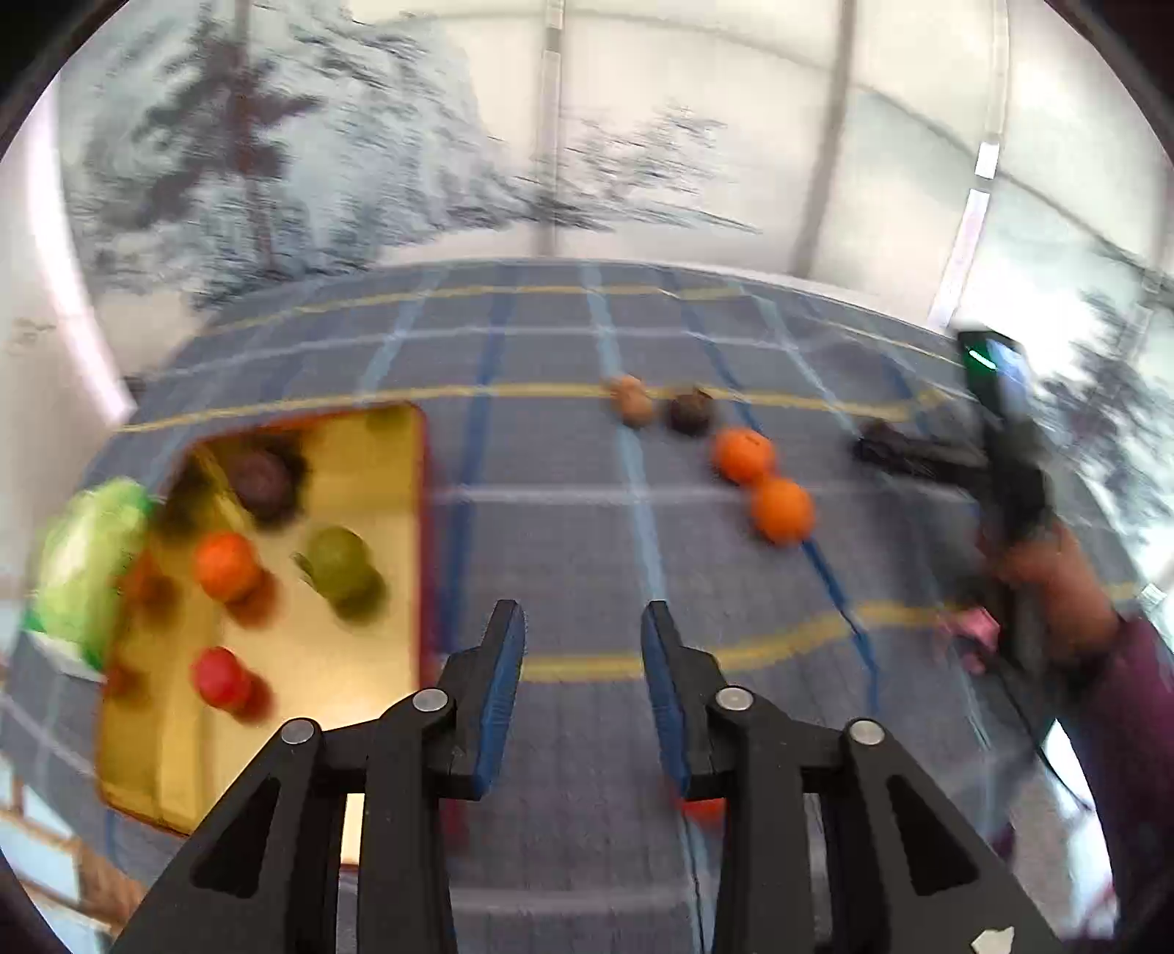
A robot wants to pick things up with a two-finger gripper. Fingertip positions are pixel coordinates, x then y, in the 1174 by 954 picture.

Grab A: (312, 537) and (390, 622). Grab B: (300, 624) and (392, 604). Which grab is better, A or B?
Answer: A

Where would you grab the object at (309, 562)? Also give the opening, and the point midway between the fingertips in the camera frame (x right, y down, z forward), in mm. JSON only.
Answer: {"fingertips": [[302, 607], [387, 548]], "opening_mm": 58, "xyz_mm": [-125, 42, 211]}

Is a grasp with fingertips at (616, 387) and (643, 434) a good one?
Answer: Yes

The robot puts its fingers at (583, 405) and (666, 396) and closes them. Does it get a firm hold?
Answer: Yes

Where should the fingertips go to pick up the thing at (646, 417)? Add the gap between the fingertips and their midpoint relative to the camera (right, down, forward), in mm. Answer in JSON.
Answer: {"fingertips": [[592, 405], [660, 398]], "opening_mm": 54, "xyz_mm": [33, -71, 330]}

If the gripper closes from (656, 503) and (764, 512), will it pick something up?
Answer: No

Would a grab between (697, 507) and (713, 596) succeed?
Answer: No

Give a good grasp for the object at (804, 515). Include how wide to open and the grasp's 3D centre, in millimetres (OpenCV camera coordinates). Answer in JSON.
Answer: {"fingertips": [[732, 500], [814, 548]], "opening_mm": 59, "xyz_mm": [114, 16, 253]}

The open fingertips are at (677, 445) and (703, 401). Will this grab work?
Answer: Yes

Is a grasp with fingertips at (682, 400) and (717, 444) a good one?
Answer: Yes

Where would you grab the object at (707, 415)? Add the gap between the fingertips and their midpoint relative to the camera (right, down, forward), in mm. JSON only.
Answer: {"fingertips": [[665, 432], [719, 415]], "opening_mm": 52, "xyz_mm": [79, -53, 314]}

